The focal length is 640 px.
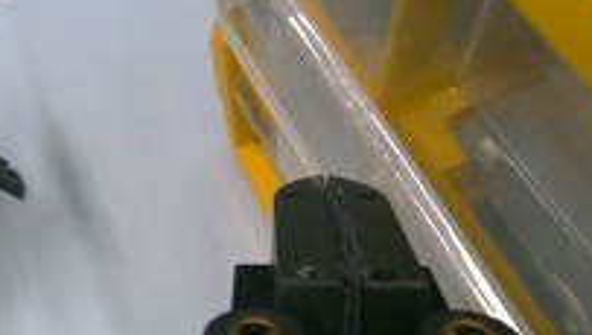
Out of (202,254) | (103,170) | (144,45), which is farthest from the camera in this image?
(144,45)

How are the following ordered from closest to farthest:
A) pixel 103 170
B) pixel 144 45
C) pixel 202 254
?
1. pixel 202 254
2. pixel 103 170
3. pixel 144 45

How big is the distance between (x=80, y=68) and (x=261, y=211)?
18.9 cm

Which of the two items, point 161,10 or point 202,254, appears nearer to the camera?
point 202,254

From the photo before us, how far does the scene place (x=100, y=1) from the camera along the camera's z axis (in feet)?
1.703

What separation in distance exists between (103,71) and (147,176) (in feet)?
0.337

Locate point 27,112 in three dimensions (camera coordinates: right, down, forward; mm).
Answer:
(-201, -42, 465)

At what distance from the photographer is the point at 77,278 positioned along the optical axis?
403mm

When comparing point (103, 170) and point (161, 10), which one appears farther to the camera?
point (161, 10)

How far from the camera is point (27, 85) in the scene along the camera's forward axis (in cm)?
47.7

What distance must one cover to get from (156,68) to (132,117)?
47 mm

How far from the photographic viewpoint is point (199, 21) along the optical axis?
50.7 centimetres

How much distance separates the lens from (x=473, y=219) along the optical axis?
0.182 meters

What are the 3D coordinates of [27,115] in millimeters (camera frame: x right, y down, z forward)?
(-201, -39, 464)

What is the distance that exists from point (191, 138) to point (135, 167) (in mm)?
44

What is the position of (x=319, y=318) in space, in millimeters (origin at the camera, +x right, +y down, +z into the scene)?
(3, 20, 83)

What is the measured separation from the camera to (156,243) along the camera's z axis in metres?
0.415

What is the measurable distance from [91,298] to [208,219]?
9.0 cm

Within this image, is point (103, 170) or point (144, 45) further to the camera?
point (144, 45)

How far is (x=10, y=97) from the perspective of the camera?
1.547 feet

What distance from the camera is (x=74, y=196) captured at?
1.417 feet

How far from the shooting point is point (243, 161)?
1.375ft

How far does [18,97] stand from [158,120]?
11.2 cm
